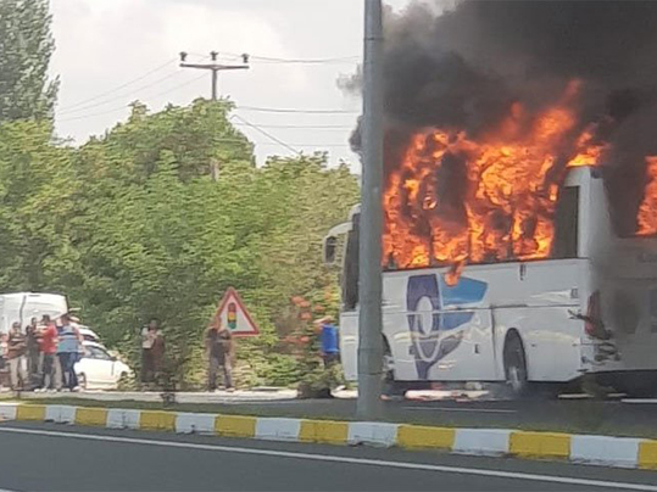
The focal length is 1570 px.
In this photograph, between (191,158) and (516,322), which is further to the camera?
(191,158)

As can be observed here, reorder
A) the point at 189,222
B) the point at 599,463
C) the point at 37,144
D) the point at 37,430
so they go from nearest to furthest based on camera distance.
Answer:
1. the point at 599,463
2. the point at 37,430
3. the point at 189,222
4. the point at 37,144

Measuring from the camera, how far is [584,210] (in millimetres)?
19986

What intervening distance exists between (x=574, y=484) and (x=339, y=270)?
590 inches

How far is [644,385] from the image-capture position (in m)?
21.1

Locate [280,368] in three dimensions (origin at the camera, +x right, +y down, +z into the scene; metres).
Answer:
(-1.02, 2.64, 33.82)

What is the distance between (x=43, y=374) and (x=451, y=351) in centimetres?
1035

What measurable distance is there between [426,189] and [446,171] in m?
0.42

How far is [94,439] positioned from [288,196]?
807 inches

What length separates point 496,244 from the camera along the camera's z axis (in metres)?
21.4

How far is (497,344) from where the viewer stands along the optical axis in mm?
21495

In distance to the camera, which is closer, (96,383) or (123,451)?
(123,451)

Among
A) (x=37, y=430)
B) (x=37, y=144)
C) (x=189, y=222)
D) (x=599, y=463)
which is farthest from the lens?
(x=37, y=144)

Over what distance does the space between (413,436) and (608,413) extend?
2081mm

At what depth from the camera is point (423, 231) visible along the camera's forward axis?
22566mm

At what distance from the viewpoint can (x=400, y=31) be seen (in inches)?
905

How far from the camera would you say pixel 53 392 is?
1127 inches

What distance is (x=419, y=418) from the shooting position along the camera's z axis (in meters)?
16.9

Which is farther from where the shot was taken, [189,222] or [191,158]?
[191,158]

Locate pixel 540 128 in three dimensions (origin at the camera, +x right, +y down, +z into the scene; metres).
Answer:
(2.95, -1.64, 21.78)

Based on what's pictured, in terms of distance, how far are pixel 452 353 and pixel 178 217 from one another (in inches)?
454

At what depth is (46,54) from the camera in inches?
2520

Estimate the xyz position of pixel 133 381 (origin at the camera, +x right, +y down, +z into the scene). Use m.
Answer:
(-3.85, 2.68, 31.06)
